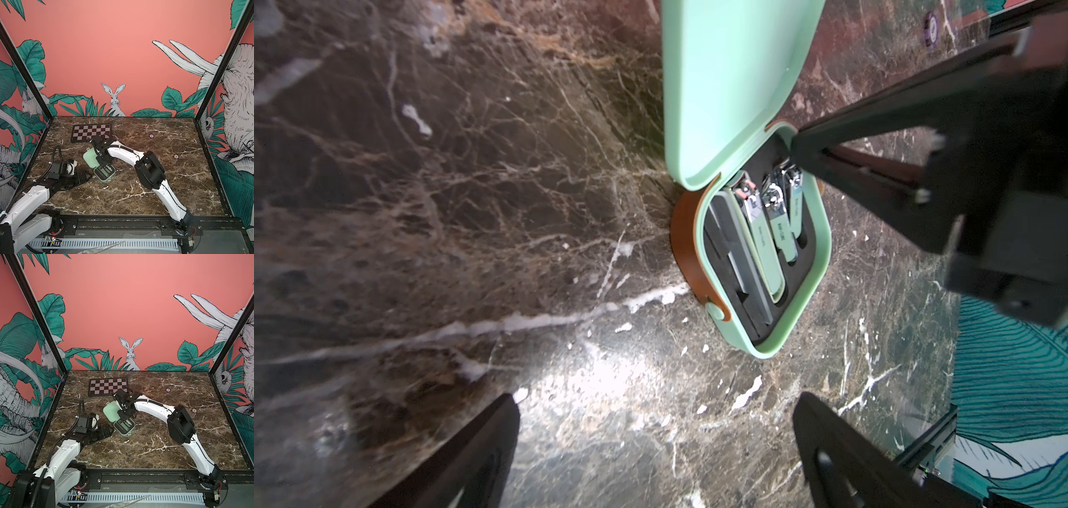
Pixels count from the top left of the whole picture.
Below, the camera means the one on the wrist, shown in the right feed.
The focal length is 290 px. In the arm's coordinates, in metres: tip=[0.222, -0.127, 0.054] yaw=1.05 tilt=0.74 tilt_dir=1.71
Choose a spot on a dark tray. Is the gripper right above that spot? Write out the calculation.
Dark tray: pixel (715, 233)
Spot straight below the gripper: (601, 362)
Offset right in the picture: about 0.055 m
Offset up in the picture: about 0.055 m
Picture right, in the arm's axes = (cos(yaw), sin(yaw)) = (cos(1.05), sin(1.05)) = (0.498, 0.867)
Picture up, in the arm's axes = (-sin(yaw), cos(yaw)) = (-0.867, 0.498)
Move = offset right * picture right + offset up * picture up = 0.055 * (0.498, 0.867) + 0.055 * (-0.867, 0.498) = (-0.020, 0.075) m
Goal = tip + move = (0.222, -0.127) + (-0.020, 0.075) = (0.202, -0.052) m
Distance to move = sqrt((-0.020)^2 + 0.075^2) = 0.078 m
Lined up (within 0.02 m)? 0.078 >= 0.02, so no
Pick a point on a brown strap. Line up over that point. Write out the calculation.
Brown strap: pixel (684, 236)
Spot straight below the gripper: (601, 362)
Offset right in the picture: about 0.036 m
Offset up in the picture: about 0.053 m
Picture right, in the arm's axes = (cos(yaw), sin(yaw)) = (cos(1.05), sin(1.05)) = (0.498, 0.867)
Picture up, in the arm's axes = (-sin(yaw), cos(yaw)) = (-0.867, 0.498)
Move = offset right * picture right + offset up * picture up = 0.036 * (0.498, 0.867) + 0.053 * (-0.867, 0.498) = (-0.028, 0.058) m
Goal = tip + move = (0.222, -0.127) + (-0.028, 0.058) = (0.194, -0.069) m
Distance to move = sqrt((-0.028)^2 + 0.058^2) = 0.064 m
Lined up before moving (within 0.02 m)? 0.064 >= 0.02, so no
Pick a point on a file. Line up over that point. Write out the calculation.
File: pixel (743, 263)
Spot straight below the gripper: (601, 362)
Offset right in the picture: about 0.071 m
Offset up in the picture: about 0.039 m
Picture right, in the arm's axes = (cos(yaw), sin(yaw)) = (cos(1.05), sin(1.05)) = (0.498, 0.867)
Picture up, in the arm's axes = (-sin(yaw), cos(yaw)) = (-0.867, 0.498)
Move = offset right * picture right + offset up * picture up = 0.071 * (0.498, 0.867) + 0.039 * (-0.867, 0.498) = (0.002, 0.081) m
Goal = tip + move = (0.222, -0.127) + (0.002, 0.081) = (0.224, -0.046) m
Distance to move = sqrt(0.002^2 + 0.081^2) = 0.081 m
Lined up before moving (within 0.02 m)? 0.081 >= 0.02, so no
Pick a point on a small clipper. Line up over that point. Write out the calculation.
Small clipper: pixel (796, 207)
Spot straight below the gripper: (601, 362)
Offset right in the picture: about 0.121 m
Offset up in the picture: about 0.070 m
Picture right, in the arm's axes = (cos(yaw), sin(yaw)) = (cos(1.05), sin(1.05)) = (0.498, 0.867)
Picture up, in the arm's axes = (-sin(yaw), cos(yaw)) = (-0.867, 0.498)
Move = offset right * picture right + offset up * picture up = 0.121 * (0.498, 0.867) + 0.070 * (-0.867, 0.498) = (0.000, 0.140) m
Goal = tip + move = (0.222, -0.127) + (0.000, 0.140) = (0.222, 0.013) m
Distance to move = sqrt(0.000^2 + 0.140^2) = 0.140 m
Lined up before moving (within 0.02 m)? 0.140 >= 0.02, so no
